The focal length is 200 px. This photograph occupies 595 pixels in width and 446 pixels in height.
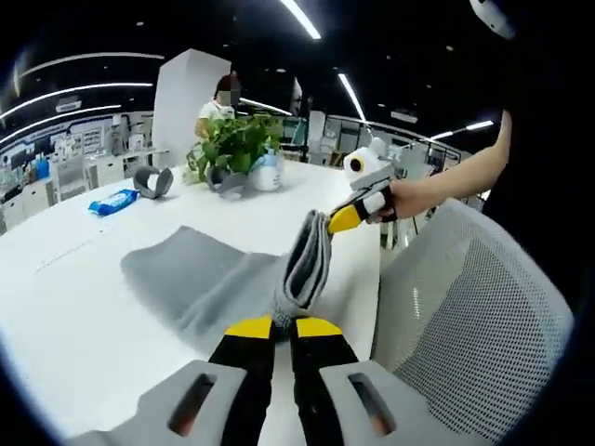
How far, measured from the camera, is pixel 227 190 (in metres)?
0.603

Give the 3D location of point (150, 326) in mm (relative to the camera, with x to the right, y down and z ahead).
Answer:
(-172, 123, 173)

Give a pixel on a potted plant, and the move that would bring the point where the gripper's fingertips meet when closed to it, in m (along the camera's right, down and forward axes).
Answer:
[238,149], offset (-0.177, -0.320, 0.511)

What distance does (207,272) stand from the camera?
0.259 metres

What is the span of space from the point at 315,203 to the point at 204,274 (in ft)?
1.632

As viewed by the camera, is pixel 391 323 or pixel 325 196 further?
pixel 325 196

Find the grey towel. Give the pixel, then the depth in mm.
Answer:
(201,279), 248 mm

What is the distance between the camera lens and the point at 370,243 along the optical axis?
453 millimetres

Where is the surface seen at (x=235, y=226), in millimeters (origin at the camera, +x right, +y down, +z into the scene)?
(-127, 0, 448)

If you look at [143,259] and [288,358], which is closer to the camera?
[288,358]

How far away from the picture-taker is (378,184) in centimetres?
27.9

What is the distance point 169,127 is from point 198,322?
3.596m

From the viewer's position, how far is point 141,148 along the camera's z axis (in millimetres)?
2540

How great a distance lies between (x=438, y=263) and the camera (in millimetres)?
211

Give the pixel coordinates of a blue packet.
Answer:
(112, 202)

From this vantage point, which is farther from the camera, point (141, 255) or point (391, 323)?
point (141, 255)

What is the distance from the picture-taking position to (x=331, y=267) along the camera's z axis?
1.147 feet

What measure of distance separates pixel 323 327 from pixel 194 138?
350.0cm

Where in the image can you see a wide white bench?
[74, 307]

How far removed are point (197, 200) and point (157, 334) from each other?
48.0cm

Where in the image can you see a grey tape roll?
(153, 181)

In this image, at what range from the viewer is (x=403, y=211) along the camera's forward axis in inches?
11.96

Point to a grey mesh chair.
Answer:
(474, 315)
